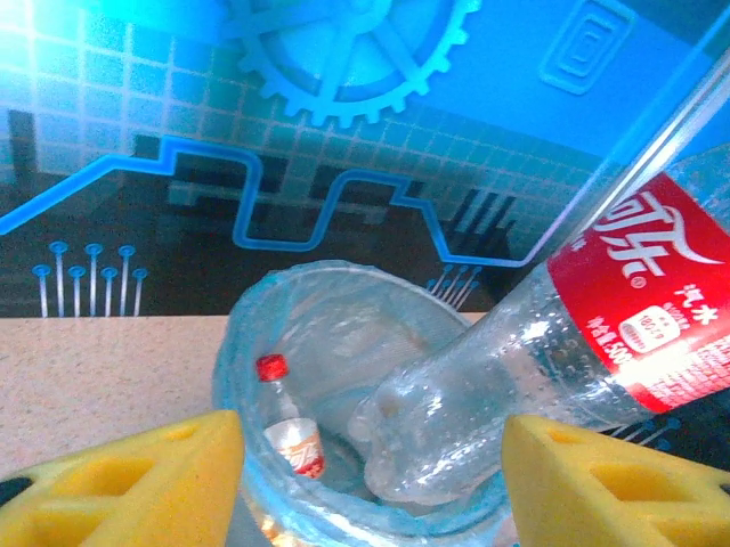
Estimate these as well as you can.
The distance from the camera to the surface at (135, 209) is 53.3 centimetres.
The real-world distance between the surface at (63, 323) and the surface at (135, 209) is approximately 20.6 centimetres.
The picture puts the surface at (15, 326) at a depth of 56.7 centimetres.
Between the surface at (570, 389) and the surface at (118, 424), the one closer to the camera is the surface at (570, 389).
Looking at the surface at (565, 239) and the surface at (437, 220), what sits nearer the lens is the surface at (437, 220).
